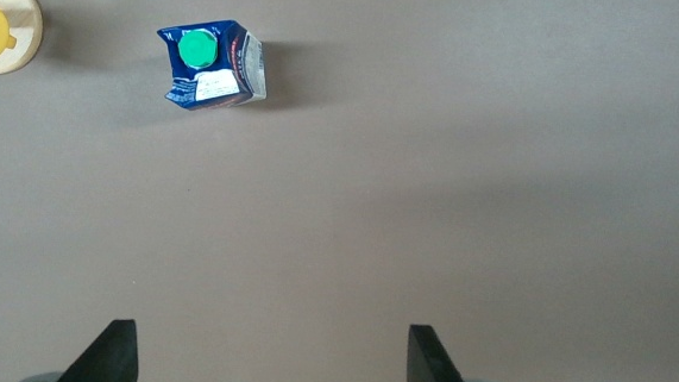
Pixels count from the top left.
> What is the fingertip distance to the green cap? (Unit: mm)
About 300mm
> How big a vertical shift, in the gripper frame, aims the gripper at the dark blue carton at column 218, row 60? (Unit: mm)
Up: 141mm
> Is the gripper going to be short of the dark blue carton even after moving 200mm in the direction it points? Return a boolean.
True
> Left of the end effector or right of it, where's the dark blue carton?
Left
